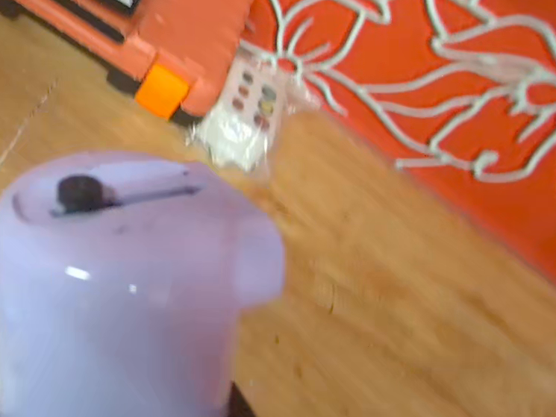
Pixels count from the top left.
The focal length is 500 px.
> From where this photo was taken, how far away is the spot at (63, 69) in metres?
0.390
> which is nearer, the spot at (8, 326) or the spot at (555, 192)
spot at (8, 326)
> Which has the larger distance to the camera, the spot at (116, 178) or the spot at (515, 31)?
spot at (515, 31)
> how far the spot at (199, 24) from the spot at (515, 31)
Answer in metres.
0.295
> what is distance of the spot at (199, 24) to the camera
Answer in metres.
0.437
